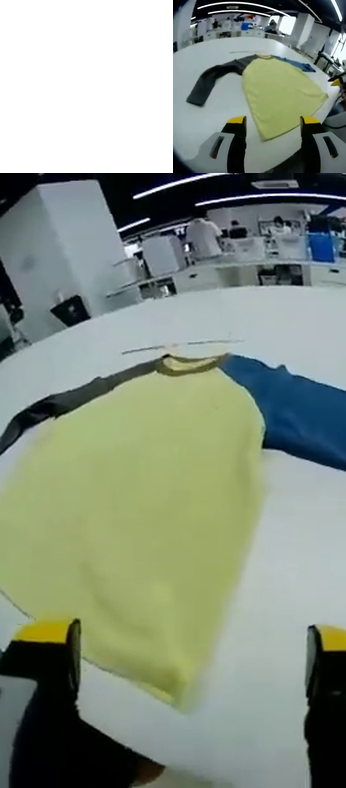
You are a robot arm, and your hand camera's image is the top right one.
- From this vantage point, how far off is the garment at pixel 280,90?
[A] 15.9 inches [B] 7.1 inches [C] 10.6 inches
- [C] 10.6 inches
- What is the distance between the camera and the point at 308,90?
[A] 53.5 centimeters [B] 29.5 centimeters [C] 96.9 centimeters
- [B] 29.5 centimeters
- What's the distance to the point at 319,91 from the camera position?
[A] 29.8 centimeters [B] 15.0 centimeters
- [A] 29.8 centimeters
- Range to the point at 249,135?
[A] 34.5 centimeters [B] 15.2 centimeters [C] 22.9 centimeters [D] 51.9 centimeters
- [B] 15.2 centimeters
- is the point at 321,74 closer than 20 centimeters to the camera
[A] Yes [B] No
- [B] No
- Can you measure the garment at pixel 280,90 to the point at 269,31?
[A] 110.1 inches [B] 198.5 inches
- [A] 110.1 inches
